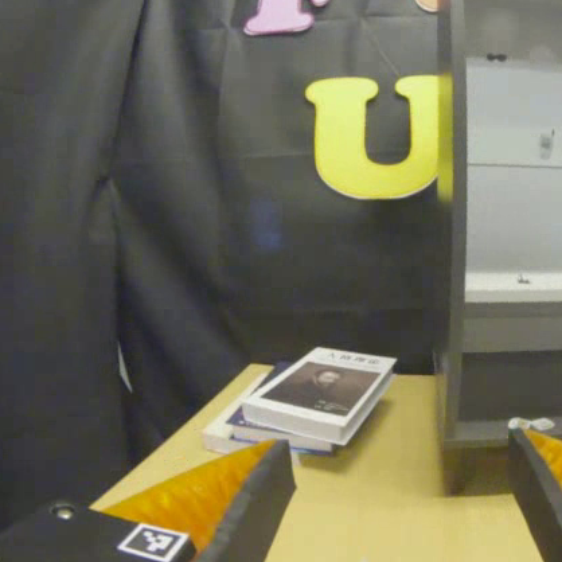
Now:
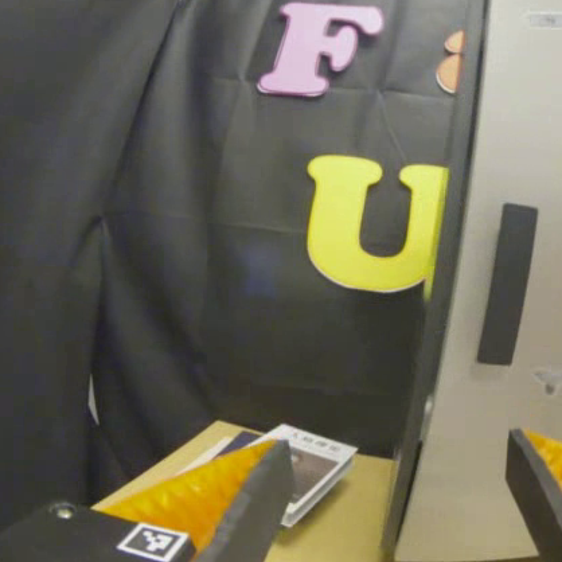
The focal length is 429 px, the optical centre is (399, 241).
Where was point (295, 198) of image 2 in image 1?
[297, 123]
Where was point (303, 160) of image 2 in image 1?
[299, 88]
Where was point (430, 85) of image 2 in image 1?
[411, 7]
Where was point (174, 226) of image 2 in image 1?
[181, 170]
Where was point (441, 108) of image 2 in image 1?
[426, 25]
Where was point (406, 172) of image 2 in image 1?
[401, 84]
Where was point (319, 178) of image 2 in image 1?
[317, 101]
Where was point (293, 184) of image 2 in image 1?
[293, 112]
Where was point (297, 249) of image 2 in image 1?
[307, 170]
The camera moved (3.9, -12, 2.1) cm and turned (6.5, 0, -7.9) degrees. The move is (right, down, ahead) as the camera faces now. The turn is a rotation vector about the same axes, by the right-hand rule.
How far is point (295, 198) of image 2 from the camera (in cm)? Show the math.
Same point in image 1: (297, 123)
Lens distortion: too large to triangulate
Depth ≈ 98.2 cm
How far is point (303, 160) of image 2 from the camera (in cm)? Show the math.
Same point in image 1: (299, 88)
Lens distortion: too large to triangulate
Depth ≈ 100.2 cm
